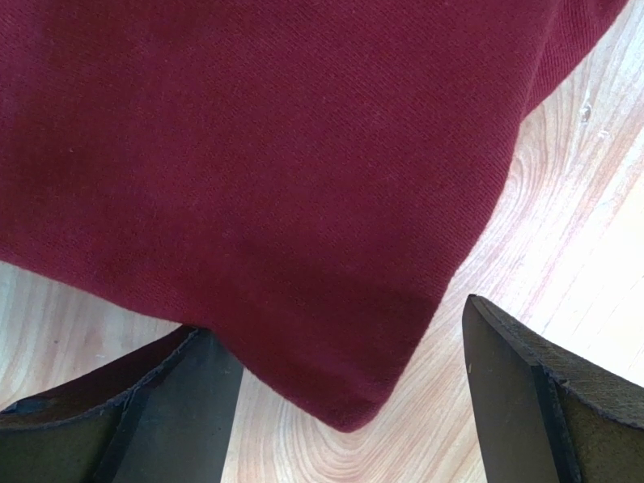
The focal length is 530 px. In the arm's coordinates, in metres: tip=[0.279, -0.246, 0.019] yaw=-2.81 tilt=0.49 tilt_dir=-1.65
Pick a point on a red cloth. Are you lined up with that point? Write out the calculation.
Red cloth: at (198, 126)
Going straight down, the gripper lands at: (355, 311)
Offset right in the image ~ -0.035 m
Offset up in the image ~ 0.057 m
Image right, in the arm's axes = (cos(yaw), sin(yaw)) = (cos(-2.81), sin(-2.81)) = (-0.946, -0.326)
Image up, in the arm's axes = (-sin(yaw), cos(yaw)) = (0.326, -0.946)
Move = offset right * image right + offset up * image up = -0.035 * (-0.946, -0.326) + 0.057 * (0.326, -0.946) = (0.052, -0.043) m
Target = tip + move = (0.279, -0.246) + (0.052, -0.043) = (0.331, -0.289) m
Distance to move = sqrt(0.052**2 + (-0.043)**2) = 0.067 m
Lined up (within 0.02 m)? 0.067 >= 0.02, so no
